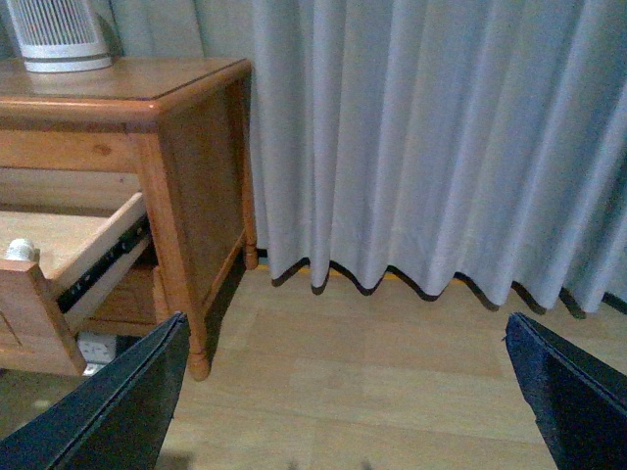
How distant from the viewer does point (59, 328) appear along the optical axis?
14.06 inches

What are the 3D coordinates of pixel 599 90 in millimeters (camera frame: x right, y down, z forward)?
(485, -254, 657)

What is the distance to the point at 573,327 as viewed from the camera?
0.85m

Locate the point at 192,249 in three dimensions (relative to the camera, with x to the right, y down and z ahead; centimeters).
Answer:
(-18.4, 1.4, 59.1)

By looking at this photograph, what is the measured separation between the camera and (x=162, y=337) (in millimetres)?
87

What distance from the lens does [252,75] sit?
2.480ft

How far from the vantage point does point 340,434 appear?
645mm

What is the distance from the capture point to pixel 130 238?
50.2cm

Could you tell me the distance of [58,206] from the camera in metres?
0.56

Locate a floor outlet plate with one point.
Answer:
(99,347)

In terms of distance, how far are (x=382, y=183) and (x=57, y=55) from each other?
0.60 meters

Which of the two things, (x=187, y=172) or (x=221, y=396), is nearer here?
(x=187, y=172)

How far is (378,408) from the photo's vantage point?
0.69 metres

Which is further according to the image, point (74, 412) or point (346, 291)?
point (346, 291)

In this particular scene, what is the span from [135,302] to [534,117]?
748 millimetres

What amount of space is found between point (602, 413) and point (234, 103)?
76.7 centimetres

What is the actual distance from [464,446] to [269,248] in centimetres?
54.4

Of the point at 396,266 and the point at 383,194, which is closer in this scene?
the point at 383,194
